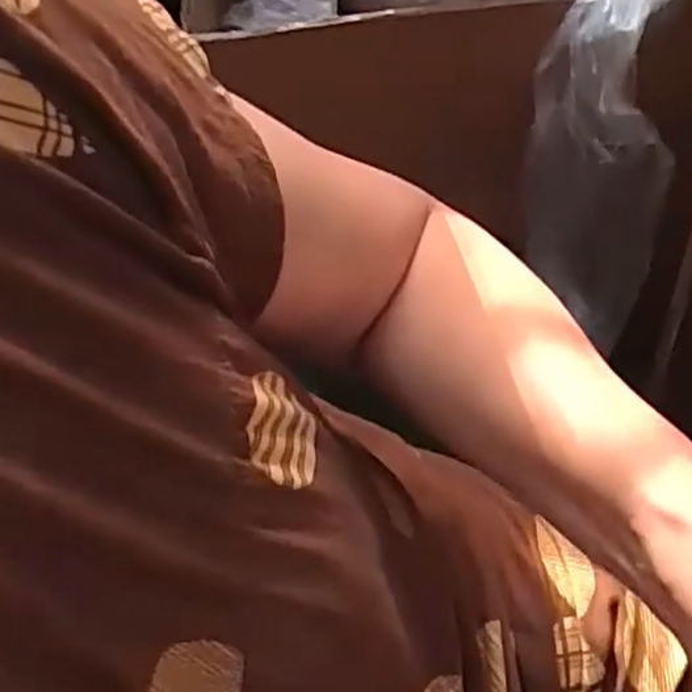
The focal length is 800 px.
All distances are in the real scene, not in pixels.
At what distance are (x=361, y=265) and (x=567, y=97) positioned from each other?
334 mm

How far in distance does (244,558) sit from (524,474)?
110 millimetres

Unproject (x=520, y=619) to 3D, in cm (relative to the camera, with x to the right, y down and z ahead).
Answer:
(10.2, 15.5, 45.5)

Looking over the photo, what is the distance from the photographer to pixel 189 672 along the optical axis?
0.805 ft

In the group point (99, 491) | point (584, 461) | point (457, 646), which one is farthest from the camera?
point (457, 646)

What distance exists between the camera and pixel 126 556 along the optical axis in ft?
0.739

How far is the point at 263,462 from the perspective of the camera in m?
0.260

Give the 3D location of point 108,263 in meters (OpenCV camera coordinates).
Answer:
(-0.059, -0.022, 0.221)

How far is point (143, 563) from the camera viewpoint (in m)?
0.229

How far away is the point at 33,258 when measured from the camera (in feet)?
0.682

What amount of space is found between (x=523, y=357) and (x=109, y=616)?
6.07 inches

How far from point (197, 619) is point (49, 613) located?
45mm

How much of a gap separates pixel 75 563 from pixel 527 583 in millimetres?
310

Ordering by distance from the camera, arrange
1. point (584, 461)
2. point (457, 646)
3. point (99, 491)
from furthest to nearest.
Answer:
point (457, 646) → point (584, 461) → point (99, 491)

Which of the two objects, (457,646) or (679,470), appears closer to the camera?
(679,470)

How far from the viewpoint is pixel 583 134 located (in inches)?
22.12

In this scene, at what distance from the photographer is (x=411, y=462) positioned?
1.604 ft

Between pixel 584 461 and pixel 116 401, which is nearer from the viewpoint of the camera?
pixel 116 401

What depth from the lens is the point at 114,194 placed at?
22.2cm

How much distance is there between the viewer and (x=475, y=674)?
40.6 cm

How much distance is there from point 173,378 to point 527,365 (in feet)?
0.406

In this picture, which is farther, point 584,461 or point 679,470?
point 584,461

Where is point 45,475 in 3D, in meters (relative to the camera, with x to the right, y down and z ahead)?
(-0.068, 0.030, 0.209)
